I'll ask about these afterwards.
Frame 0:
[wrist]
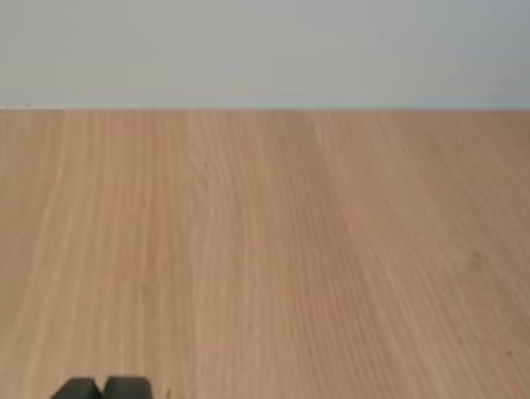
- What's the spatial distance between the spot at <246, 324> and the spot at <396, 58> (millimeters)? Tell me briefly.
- That's roughly 246 millimeters.
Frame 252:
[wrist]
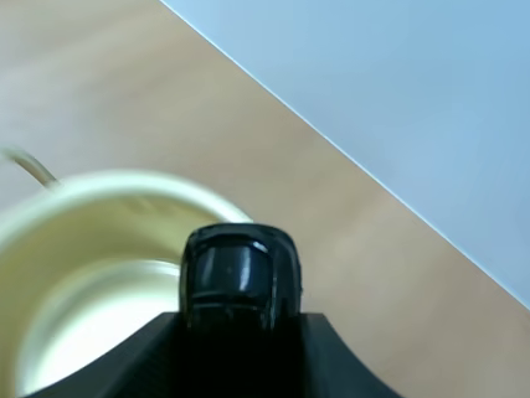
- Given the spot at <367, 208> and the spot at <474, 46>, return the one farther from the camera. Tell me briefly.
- The spot at <367, 208> is more distant.
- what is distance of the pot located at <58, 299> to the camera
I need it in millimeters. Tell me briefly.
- It's about 274 millimeters away.
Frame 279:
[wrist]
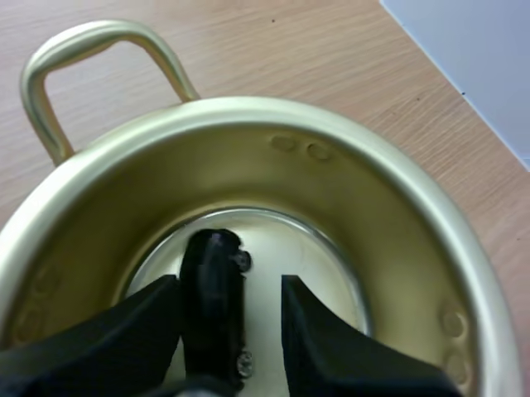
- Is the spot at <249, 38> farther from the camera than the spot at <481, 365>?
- yes
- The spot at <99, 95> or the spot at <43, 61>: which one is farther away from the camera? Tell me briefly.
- Probably the spot at <99, 95>.
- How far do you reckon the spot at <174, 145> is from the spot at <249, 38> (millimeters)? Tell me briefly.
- My estimate is 147 millimeters.
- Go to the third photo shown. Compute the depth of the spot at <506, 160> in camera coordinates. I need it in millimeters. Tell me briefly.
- That's 215 millimeters.
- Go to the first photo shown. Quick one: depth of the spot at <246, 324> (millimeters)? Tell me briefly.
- About 315 millimeters from the camera.
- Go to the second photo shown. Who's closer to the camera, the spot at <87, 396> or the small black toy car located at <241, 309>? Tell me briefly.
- The spot at <87, 396>, it seems.
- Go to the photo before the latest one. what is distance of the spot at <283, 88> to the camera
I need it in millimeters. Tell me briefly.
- 392 millimeters, roughly.
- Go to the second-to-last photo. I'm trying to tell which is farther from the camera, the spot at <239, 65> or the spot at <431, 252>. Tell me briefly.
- The spot at <239, 65> is further away.
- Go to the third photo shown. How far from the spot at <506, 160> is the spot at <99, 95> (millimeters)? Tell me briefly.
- My estimate is 270 millimeters.
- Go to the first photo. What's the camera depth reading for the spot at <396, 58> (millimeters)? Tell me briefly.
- Estimated at 487 millimeters.
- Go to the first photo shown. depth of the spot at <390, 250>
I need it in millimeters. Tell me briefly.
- Looks like 369 millimeters.
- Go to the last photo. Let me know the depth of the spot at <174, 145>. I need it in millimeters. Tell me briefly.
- Approximately 117 millimeters.
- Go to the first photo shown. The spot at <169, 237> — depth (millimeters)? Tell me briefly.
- Roughly 363 millimeters.
